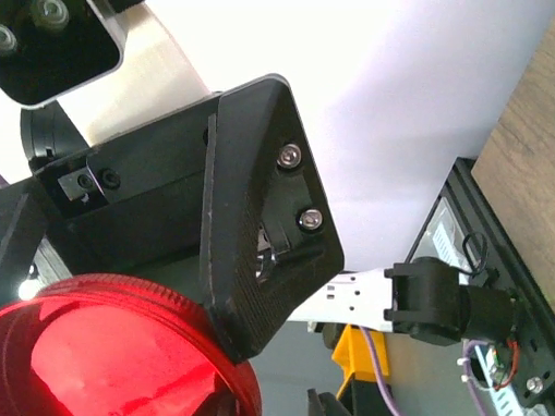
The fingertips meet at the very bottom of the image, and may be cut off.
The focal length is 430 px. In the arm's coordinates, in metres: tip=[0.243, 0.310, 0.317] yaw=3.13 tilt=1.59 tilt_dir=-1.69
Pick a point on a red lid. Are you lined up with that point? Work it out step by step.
Red lid: at (80, 380)
Spot straight below the gripper: (269, 414)
Gap right in the image: about -0.005 m
Gap up in the image: about 0.008 m
Image right, in the arm's axes = (cos(yaw), sin(yaw)) = (cos(3.13), sin(3.13)) = (-1.000, 0.012)
Image up, in the arm's axes = (-sin(yaw), cos(yaw)) = (-0.012, -1.000)
Move = gap right * image right + gap up * image up = -0.005 * (-1.000, 0.012) + 0.008 * (-0.012, -1.000) = (0.005, -0.008) m
Goal = tip + move = (0.243, 0.310) + (0.005, -0.008) = (0.248, 0.302) m
Length of the move = sqrt(0.005^2 + (-0.008)^2) = 0.009 m
Lined up (within 0.02 m)? 0.009 < 0.02, so yes
